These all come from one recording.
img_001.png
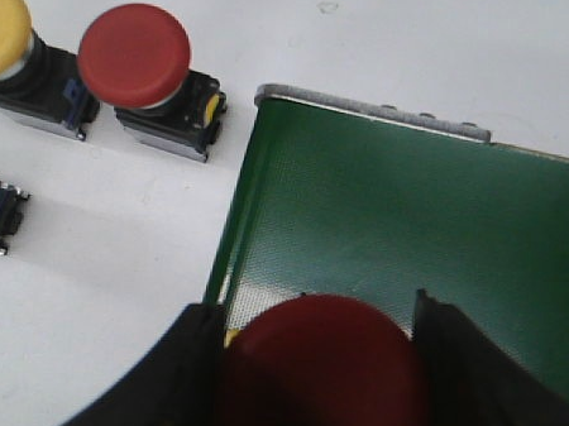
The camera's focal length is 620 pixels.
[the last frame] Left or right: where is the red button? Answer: left
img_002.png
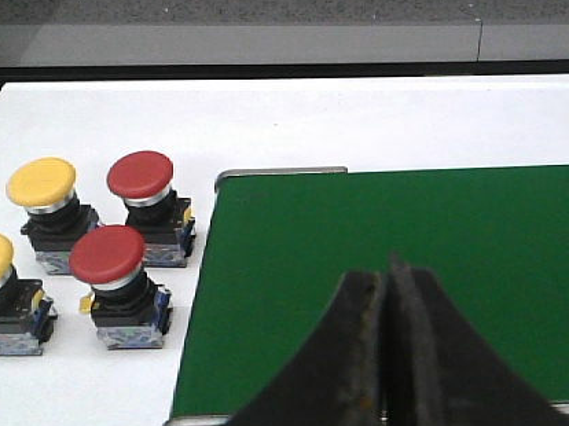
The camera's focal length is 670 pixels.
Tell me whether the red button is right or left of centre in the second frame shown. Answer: left
